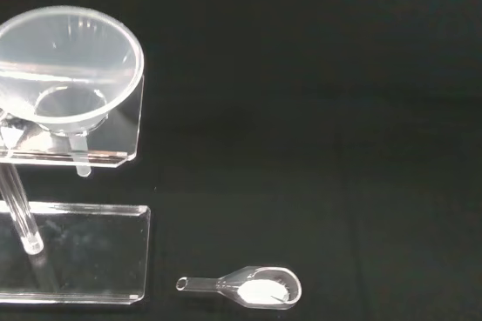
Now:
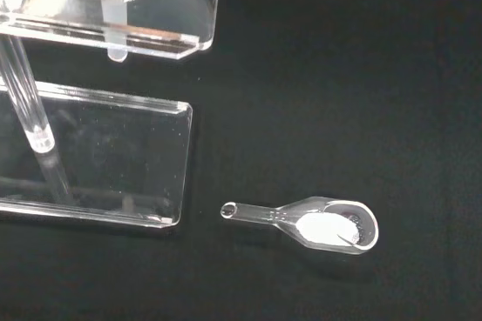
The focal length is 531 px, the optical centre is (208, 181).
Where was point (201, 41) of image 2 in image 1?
[128, 154]
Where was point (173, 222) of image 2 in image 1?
[139, 297]
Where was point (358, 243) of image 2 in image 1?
[288, 300]
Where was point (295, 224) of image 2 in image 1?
[236, 290]
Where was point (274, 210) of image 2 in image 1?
[217, 280]
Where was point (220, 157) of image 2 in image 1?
[174, 245]
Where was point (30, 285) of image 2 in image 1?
out of view
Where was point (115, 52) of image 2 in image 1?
[81, 169]
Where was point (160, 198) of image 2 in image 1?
[128, 280]
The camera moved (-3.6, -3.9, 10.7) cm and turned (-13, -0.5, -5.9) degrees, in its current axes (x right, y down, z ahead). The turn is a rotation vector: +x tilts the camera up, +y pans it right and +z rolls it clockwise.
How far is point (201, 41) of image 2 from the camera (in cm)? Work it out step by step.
Same point in image 1: (128, 154)
Lens distortion: small
Without the rotation = (128, 154) rotated by (13, 0.5, 5.9) degrees = (139, 22)
Parallax in x = 139 - 201 = -62 px
Pixels from centre = 139 - 208 = -69 px
Depth = (focal length × move right - pixels from centre × move ahead) / parallax = (531 × (-3.6) - (-69) × 10.7) / (-62) = (-1911.6 - (-738.3)) / (-62) = -1173.3 / (-62) = 18.9 cm
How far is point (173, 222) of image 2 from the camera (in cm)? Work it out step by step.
Same point in image 1: (139, 297)
Lens distortion: small
Without the rotation = (139, 297) rotated by (13, 0.5, 5.9) degrees = (140, 168)
Parallax in y = 168 - 222 = -54 px
Pixels from centre = 168 - 181 = -13 px
Depth = (focal length × move down - pixels from centre × move ahead) / parallax = (531 × (-3.9) - (-13) × 10.7) / (-54) = (-2070.9 - (-139.1)) / (-54) = -1931.8 / (-54) = 35.8 cm
